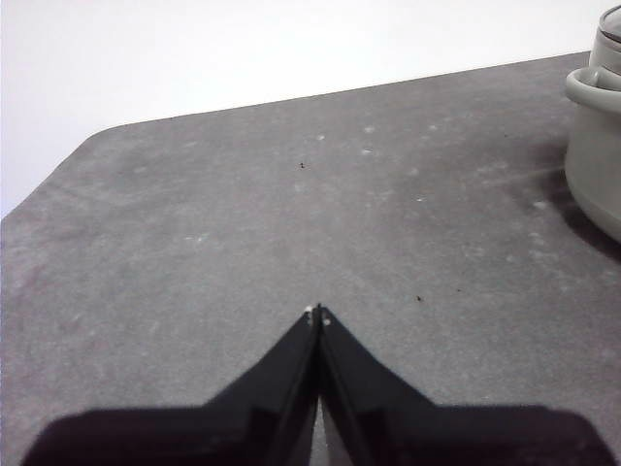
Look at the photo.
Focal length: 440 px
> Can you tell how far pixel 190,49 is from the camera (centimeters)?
Roughly 70.3 centimeters from the viewpoint.
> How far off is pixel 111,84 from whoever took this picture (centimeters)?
Around 72.0 centimeters.
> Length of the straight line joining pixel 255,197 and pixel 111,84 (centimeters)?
Close to 42.1 centimeters.
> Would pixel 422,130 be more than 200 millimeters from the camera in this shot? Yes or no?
Yes
